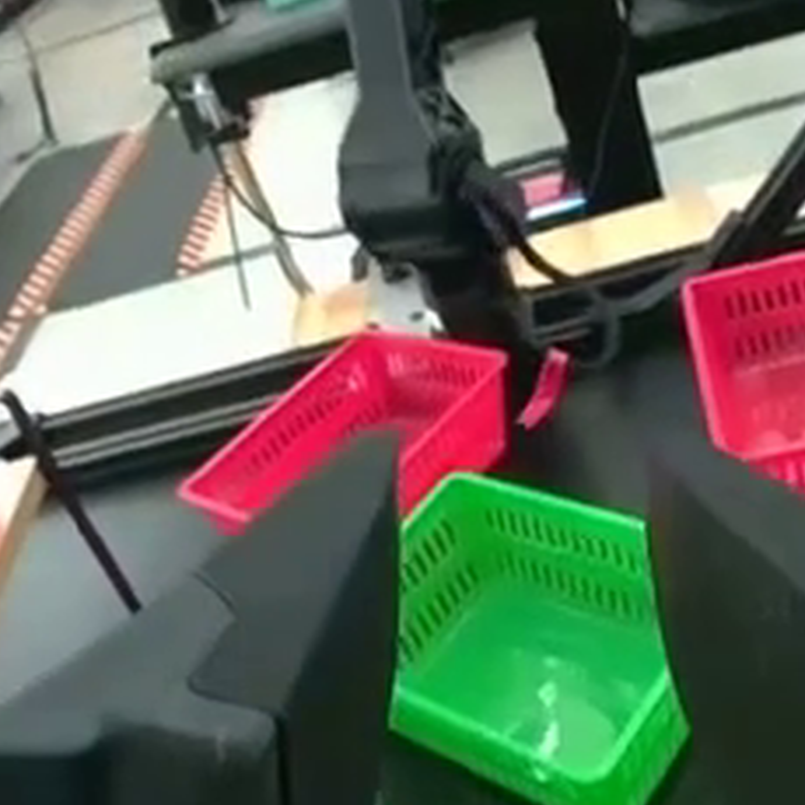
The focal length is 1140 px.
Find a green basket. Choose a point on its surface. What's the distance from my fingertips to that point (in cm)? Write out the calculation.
Where the fingertips would meet: pixel (526, 478), depth ≈ 11.0 cm
Green basket: pixel (533, 694), depth ≈ 48.7 cm
Forward = object depth - fingertip depth = 48.7 - 11.0 = 37.7 cm
Right of the fingertips ≈ 3.8 cm
Down from the fingertips ≈ 15.9 cm
Distance = √(forward² + right² + down²) = √(37.7² + 3.8² + 15.9²) = 41.1 cm
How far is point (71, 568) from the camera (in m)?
0.73
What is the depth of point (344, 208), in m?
0.64
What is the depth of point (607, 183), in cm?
109.8
